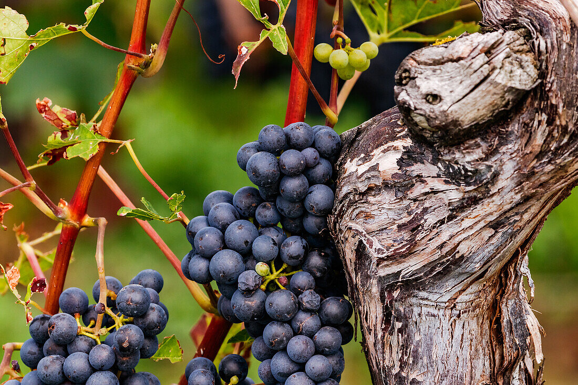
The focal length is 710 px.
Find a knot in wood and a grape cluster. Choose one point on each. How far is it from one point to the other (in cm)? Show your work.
Knot in wood: at (464, 84), depth ≈ 27.4 cm
Grape cluster: at (276, 260), depth ≈ 33.9 cm
Offset across the image ≈ 10.5 cm
Depth offset = 33.9 − 27.4 = 6.5 cm
Straight-line distance = √(offset across the image² + depth offset²) = √(10.5² + 6.5²) = 12.3 cm
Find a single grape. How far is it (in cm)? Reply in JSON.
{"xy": [263, 168], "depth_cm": 32.2}
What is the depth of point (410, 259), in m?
0.30
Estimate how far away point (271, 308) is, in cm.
32.2
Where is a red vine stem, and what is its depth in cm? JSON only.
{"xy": [164, 248], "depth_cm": 37.4}
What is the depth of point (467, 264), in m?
0.30
